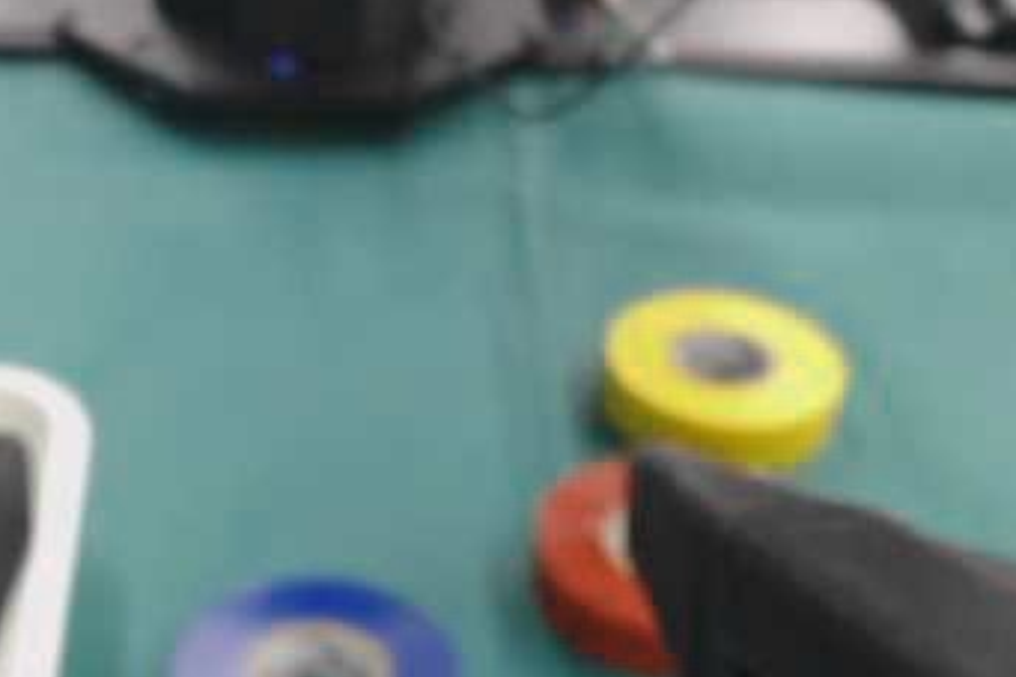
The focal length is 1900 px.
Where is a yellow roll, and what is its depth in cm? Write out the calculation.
Location: (731, 377)
Opposite edges: (605, 347), (843, 401)
Size in the image = √((843 − 605)² + (401 − 347)²) = 244 px
Real size ≈ 7.4 cm
Distance = focal length × real size ÷ size in the image = 1900 × 7.4 ÷ 244 = 57.6 cm
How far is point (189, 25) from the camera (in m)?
0.784
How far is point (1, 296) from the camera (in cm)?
65.0
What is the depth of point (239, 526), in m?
0.554
